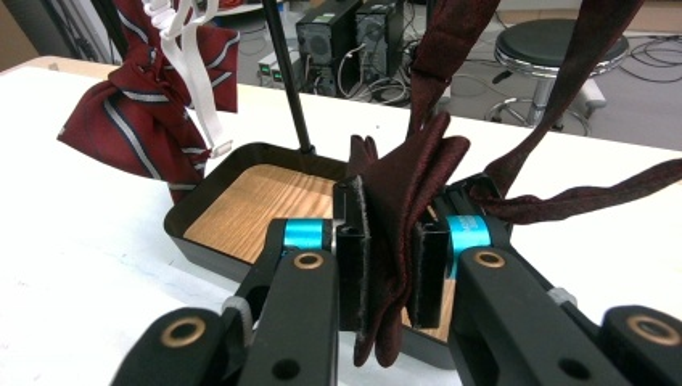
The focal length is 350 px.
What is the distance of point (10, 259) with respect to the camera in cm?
25.0

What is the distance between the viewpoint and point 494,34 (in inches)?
79.65

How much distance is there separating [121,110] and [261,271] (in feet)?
0.474

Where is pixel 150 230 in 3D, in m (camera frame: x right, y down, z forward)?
(-0.142, 0.029, 0.258)

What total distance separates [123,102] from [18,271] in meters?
0.167

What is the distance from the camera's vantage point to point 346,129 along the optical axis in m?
0.327

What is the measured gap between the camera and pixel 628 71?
62.79 inches

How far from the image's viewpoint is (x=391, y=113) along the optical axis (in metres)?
0.351

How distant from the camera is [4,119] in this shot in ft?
1.369

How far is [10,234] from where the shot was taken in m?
0.270

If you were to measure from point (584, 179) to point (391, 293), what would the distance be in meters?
0.247

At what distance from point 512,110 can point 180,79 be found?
1.376 m

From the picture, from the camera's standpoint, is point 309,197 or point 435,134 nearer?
point 435,134

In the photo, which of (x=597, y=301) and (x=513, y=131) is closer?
(x=597, y=301)

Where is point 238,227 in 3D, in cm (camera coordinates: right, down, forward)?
(-7.0, 2.4, 23.7)

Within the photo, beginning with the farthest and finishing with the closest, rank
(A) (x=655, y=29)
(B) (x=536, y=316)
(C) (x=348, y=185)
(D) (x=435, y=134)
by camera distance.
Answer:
1. (A) (x=655, y=29)
2. (C) (x=348, y=185)
3. (D) (x=435, y=134)
4. (B) (x=536, y=316)

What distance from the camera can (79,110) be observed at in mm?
160
